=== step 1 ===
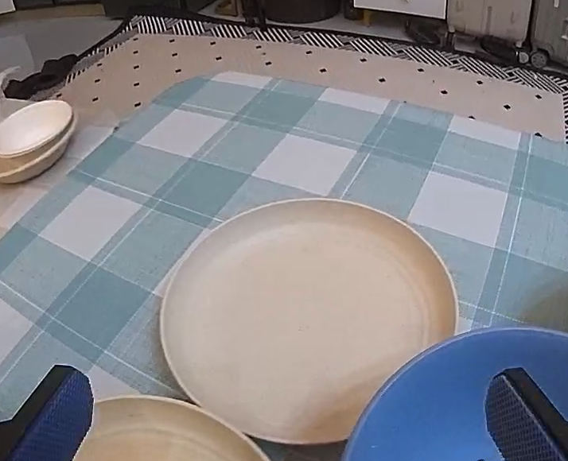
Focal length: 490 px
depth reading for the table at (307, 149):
55.1 cm
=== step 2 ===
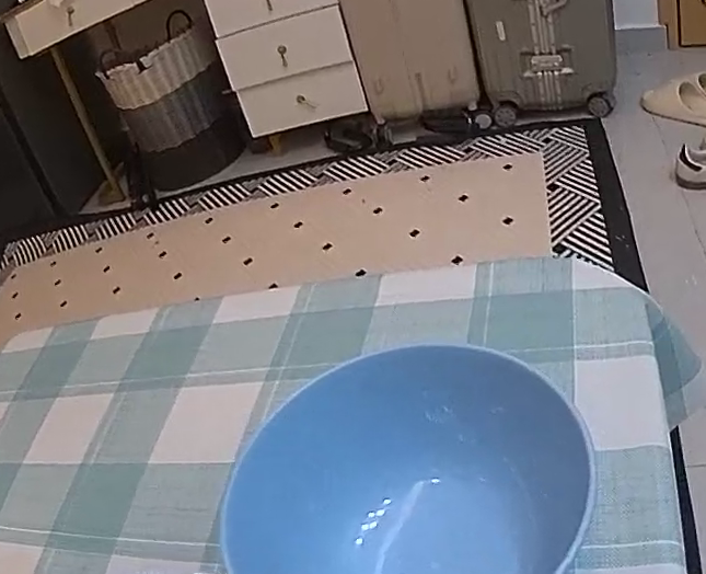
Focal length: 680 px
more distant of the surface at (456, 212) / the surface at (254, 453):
the surface at (456, 212)
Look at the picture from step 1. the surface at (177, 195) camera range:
51.6 cm
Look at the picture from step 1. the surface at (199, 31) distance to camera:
211.6 cm
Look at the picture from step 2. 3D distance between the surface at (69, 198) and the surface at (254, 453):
238.5 cm
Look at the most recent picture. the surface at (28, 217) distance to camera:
246.5 cm
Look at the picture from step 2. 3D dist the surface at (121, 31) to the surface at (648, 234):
198.1 cm
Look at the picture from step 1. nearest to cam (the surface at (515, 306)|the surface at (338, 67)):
the surface at (515, 306)
